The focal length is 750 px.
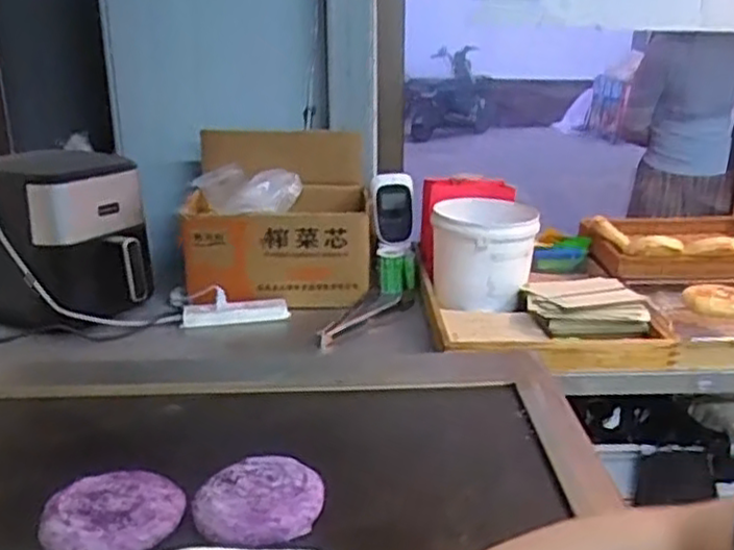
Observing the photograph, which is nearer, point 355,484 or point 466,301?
point 355,484

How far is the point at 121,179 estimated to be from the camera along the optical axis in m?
1.411

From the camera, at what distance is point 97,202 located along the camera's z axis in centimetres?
139.6

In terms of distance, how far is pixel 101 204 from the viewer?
140.2 cm

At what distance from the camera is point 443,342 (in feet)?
4.165

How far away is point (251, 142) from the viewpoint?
1.632 m

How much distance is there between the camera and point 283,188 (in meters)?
1.625

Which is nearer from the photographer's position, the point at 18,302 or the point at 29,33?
the point at 18,302

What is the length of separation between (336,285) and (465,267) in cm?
27.4

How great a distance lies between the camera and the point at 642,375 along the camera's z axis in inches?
47.67

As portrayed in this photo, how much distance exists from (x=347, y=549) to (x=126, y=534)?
19.0 centimetres

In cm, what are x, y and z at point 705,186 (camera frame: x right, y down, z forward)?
(93.1, -24.3, 200.9)

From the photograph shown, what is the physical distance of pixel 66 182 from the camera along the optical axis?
135.5 centimetres

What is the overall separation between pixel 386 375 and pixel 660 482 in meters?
0.670

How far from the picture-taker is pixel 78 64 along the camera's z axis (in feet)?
5.520

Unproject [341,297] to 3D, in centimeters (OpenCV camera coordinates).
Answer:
(-5.1, 4.5, 152.2)

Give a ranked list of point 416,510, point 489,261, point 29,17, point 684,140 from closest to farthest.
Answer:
point 416,510 < point 489,261 < point 29,17 < point 684,140

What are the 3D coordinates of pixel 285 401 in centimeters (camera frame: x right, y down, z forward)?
(-9.5, 14.8, 88.2)

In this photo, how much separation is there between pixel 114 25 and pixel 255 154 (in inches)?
28.00

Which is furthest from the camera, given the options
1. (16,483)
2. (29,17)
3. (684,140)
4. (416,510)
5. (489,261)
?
(684,140)

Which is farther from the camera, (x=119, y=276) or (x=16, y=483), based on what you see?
(x=119, y=276)

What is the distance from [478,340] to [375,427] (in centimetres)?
45.1

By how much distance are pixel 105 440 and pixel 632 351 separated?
0.823m
